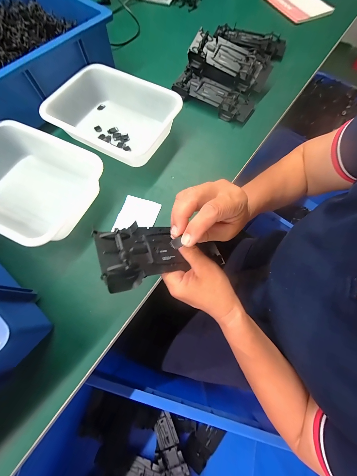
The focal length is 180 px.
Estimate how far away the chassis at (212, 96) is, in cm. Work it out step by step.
Edge pixels: (177, 78), (250, 116)
Real span ≈ 19.4 cm
Span in the image = √((250 − 177)² + (116 − 78)²) = 82 px
Distance from the camera = focal length × real span ÷ span in the image = 180 × 19.4 ÷ 82 = 42.6 cm
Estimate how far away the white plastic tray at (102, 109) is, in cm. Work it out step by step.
Edge pixels: (57, 88), (164, 139)
Real span ≈ 25.3 cm
Span in the image = √((164 − 57)² + (139 − 88)²) = 119 px
Distance from the camera = focal length × real span ÷ span in the image = 180 × 25.3 ÷ 119 = 38.3 cm
